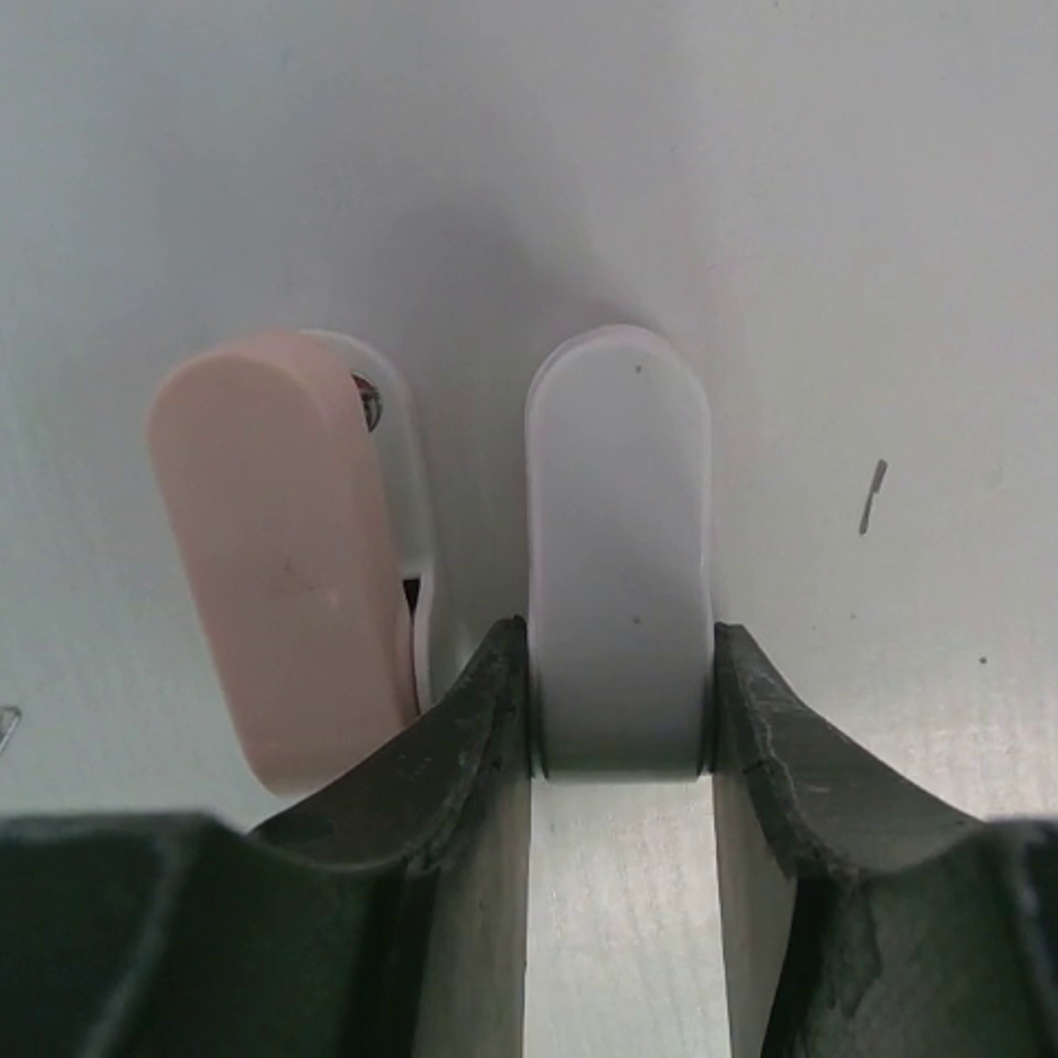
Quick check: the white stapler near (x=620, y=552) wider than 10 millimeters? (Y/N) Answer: Y
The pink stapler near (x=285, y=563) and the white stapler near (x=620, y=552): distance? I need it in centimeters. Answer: Somewhere around 4.0 centimeters.
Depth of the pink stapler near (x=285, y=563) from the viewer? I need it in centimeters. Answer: Roughly 11.2 centimeters.
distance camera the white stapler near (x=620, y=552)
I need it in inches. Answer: It's 4.6 inches away.
